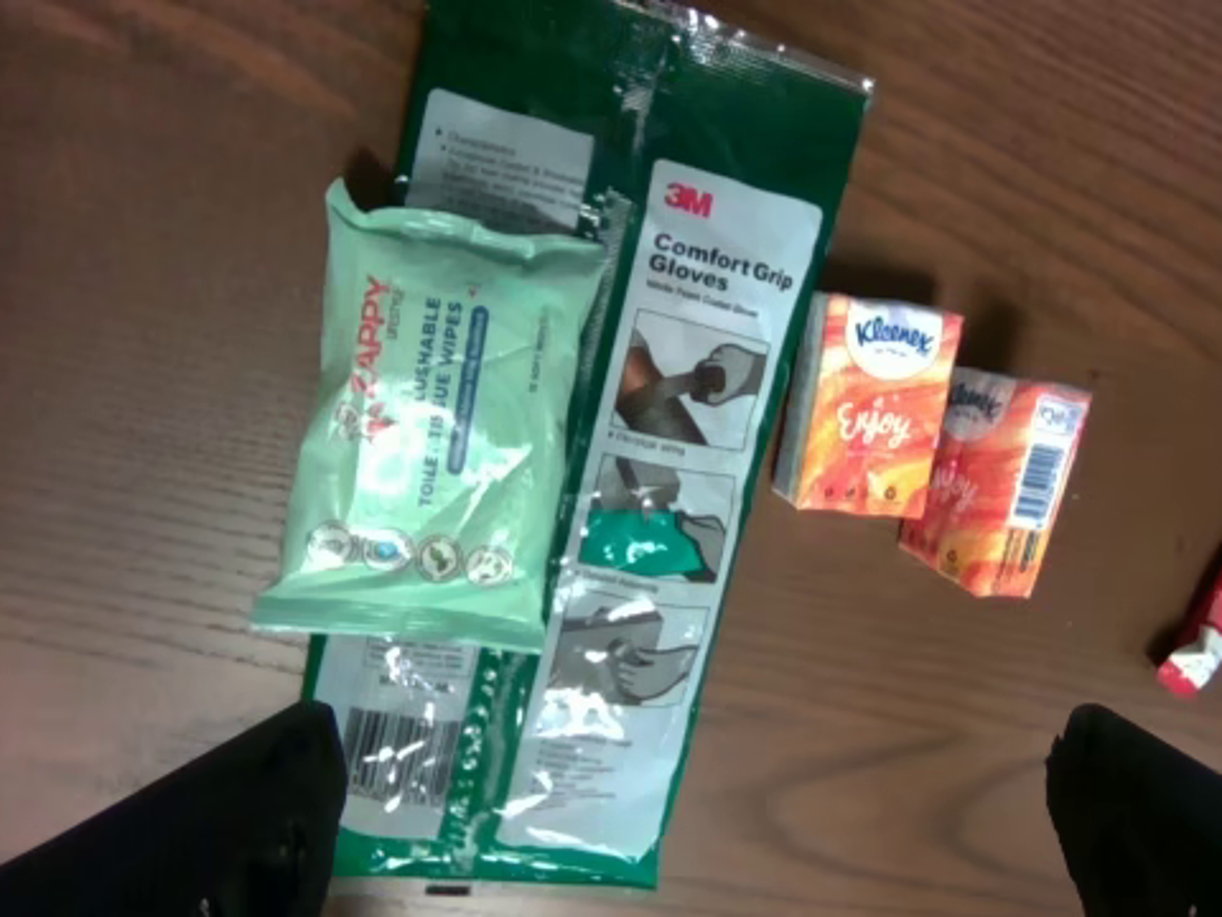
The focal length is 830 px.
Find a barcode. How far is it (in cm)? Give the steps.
Pixel: (398, 747)
Endpoints: (392, 798), (404, 717)
Size in pixels = sqrt((404 - 392)**2 + (798 - 717)**2) = 82 px
Physical size ~ 2.9 cm
Depth = focal length * physical size / size in pixels = 830 * 2.9 / 82 = 29.4 cm
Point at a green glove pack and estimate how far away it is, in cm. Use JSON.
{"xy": [630, 128], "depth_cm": 25.4}
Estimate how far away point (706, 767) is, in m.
0.33
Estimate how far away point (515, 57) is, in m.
0.24
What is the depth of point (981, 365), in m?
0.32
